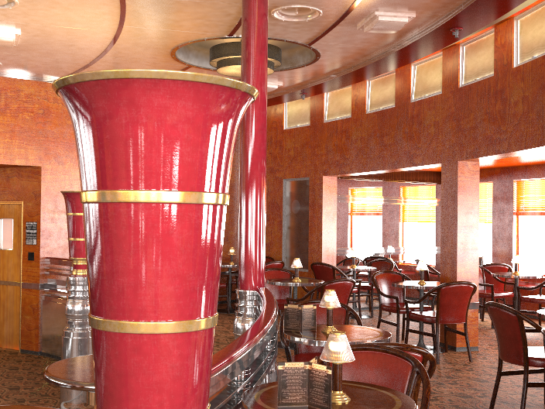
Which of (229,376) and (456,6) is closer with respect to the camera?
(229,376)

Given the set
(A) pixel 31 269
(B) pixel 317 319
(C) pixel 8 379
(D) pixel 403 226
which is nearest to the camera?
(B) pixel 317 319

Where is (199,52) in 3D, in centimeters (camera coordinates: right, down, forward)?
(-87, -180, 812)

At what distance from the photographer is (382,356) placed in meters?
3.13

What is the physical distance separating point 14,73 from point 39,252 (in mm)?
2311

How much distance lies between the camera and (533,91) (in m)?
6.20

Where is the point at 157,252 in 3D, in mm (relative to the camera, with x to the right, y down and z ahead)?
(-199, 84, 1179)

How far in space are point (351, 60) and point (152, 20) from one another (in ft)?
8.29

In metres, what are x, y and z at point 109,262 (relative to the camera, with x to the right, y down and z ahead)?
(-0.29, 0.10, 1.19)

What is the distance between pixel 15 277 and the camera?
9114 mm

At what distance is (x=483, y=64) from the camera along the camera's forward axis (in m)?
7.13

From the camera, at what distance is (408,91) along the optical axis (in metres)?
8.49

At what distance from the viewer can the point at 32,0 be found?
18.8 ft

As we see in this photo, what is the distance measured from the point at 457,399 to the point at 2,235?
6526 mm

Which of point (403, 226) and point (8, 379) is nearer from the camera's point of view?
point (8, 379)

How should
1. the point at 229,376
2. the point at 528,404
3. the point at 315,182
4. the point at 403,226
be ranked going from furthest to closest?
1. the point at 403,226
2. the point at 315,182
3. the point at 528,404
4. the point at 229,376

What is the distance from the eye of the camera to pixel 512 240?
10588mm

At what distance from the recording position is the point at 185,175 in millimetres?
1186

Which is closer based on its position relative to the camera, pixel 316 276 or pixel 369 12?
pixel 369 12

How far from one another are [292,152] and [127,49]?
4006 millimetres

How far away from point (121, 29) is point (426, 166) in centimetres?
393

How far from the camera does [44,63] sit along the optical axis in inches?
317

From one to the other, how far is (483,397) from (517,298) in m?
3.99
